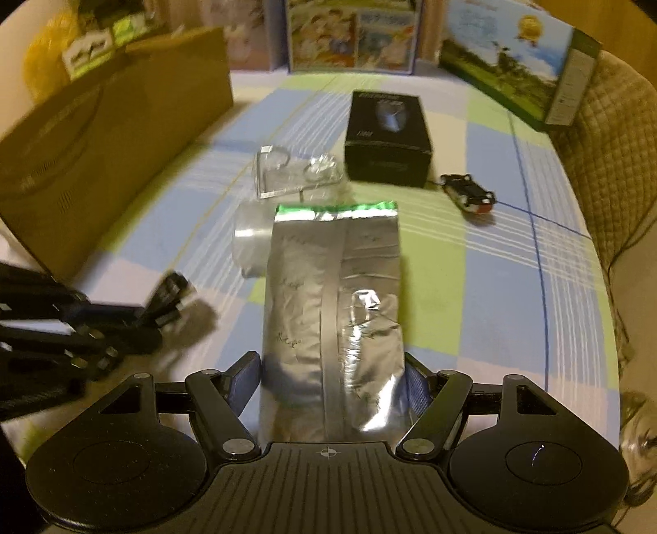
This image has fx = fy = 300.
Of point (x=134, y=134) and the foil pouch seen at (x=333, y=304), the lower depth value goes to the foil pouch seen at (x=333, y=304).
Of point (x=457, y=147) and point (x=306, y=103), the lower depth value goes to point (x=457, y=147).
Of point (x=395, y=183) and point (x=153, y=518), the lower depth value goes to point (x=153, y=518).
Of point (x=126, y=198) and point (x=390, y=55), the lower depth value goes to point (x=126, y=198).
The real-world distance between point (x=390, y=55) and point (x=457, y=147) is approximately 252mm.
